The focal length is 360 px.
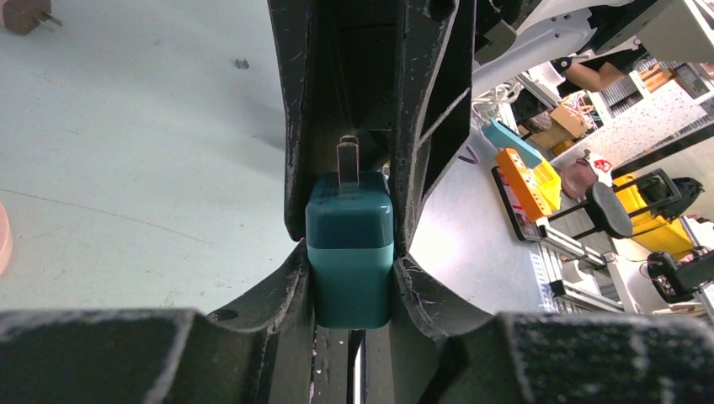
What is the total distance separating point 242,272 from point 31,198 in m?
0.17

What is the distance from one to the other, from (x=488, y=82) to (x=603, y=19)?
12.9 cm

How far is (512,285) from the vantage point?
0.62 m

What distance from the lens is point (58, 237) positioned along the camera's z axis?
0.890ft

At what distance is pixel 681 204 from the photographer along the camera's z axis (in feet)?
10.94

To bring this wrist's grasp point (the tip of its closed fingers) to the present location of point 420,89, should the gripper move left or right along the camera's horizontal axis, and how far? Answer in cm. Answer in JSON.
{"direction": "right", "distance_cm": 2.2}

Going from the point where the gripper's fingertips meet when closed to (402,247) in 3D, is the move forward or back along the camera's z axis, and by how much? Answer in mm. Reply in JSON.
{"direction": "back", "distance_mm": 28}

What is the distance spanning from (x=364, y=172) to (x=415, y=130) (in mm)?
25

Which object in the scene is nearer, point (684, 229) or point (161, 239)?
point (161, 239)

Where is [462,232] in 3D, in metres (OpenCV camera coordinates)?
(0.170, 0.049, 0.599)

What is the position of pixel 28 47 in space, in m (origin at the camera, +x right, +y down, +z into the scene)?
(-0.296, -0.139, 0.321)

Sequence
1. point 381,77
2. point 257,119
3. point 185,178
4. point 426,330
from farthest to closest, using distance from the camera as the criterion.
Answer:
point 257,119 → point 185,178 → point 381,77 → point 426,330

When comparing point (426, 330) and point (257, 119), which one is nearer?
point (426, 330)

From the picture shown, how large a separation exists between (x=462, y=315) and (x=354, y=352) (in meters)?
0.33

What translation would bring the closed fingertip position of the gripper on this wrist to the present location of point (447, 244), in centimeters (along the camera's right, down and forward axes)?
(13.8, 4.7, 41.0)

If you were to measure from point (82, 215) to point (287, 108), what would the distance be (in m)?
0.25

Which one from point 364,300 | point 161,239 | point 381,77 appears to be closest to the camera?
point 364,300

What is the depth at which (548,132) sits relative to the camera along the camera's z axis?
3630mm

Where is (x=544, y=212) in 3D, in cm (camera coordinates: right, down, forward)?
(36.9, 1.9, 72.0)

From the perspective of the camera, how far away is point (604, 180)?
10.777 ft

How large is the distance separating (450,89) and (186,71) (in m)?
0.37

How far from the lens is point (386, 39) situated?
0.15m

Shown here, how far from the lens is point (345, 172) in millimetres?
120

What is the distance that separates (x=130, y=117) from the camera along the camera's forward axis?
348 mm

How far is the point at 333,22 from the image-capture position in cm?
15.0

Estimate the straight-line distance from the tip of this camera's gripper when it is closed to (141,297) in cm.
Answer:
22.7

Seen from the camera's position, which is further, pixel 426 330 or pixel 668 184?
pixel 668 184
